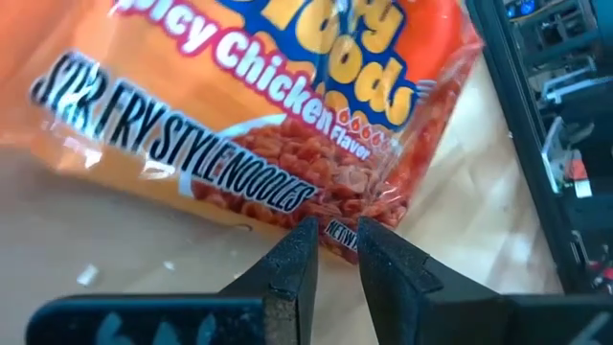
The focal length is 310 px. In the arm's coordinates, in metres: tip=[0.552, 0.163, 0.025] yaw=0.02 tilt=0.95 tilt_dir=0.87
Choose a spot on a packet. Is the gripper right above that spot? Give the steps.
Packet: pixel (268, 105)
Spot straight below the gripper: (333, 230)
Error right in the image ≈ -0.038 m
Error up in the image ≈ 0.030 m
Image right, in the arm's axes = (cos(yaw), sin(yaw)) = (cos(0.02), sin(0.02)) = (1.000, 0.020)
Image up, in the arm's axes = (-sin(yaw), cos(yaw)) = (-0.020, 1.000)
Move = error right · image right + error up · image up = -0.038 · (1.000, 0.020) + 0.030 · (-0.020, 1.000) = (-0.039, 0.029) m
Target = tip + move = (0.552, 0.163) + (-0.039, 0.029) = (0.513, 0.192) m
Distance to move = √((-0.039)² + 0.029²) = 0.049 m
Lined up (within 0.02 m)? 0.049 ≥ 0.02, so no
